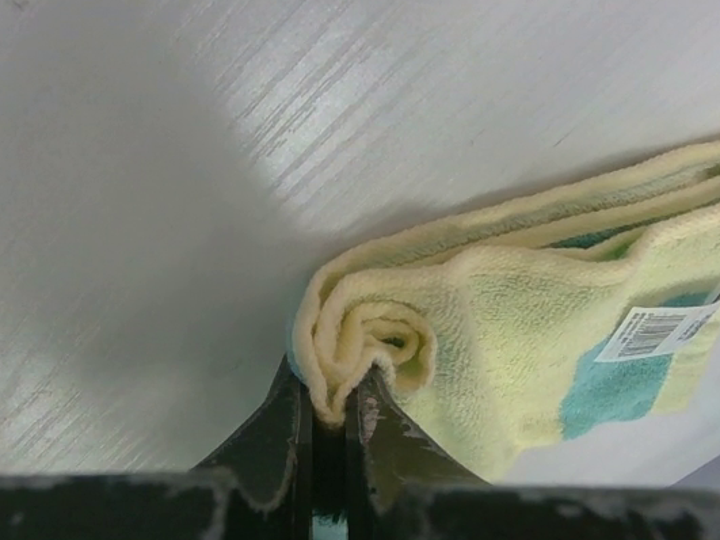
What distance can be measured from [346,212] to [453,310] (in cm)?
3.9

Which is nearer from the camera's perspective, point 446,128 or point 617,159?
point 446,128

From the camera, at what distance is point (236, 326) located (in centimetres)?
13.0

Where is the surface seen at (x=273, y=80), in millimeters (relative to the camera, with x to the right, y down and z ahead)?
(-14, -29, 92)

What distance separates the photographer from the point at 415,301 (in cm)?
13.6

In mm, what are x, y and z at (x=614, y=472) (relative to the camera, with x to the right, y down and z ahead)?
(198, 158, 456)

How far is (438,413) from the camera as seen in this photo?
0.166 metres

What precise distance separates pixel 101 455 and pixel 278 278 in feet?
0.221

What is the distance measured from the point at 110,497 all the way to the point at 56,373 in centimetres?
9.6

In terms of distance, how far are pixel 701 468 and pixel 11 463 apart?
759 millimetres

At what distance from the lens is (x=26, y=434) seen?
0.125 m

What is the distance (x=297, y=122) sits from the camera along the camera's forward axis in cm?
9.9

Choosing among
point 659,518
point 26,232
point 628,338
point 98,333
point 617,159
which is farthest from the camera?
point 628,338

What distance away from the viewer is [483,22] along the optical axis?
10.2cm

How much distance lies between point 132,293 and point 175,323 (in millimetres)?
14

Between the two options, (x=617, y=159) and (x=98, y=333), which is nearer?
(x=98, y=333)

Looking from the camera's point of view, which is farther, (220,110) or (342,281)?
(342,281)

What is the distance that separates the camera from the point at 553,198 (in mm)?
143

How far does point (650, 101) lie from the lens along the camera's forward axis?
139 mm

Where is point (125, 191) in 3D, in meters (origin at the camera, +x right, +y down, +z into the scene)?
(-0.038, -0.013, 0.094)

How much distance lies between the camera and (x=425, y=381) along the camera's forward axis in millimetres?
148

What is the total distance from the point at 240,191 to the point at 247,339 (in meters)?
0.043

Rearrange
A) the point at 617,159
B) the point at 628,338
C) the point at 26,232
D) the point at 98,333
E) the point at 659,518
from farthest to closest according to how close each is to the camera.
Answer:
the point at 628,338 > the point at 617,159 > the point at 98,333 > the point at 26,232 > the point at 659,518
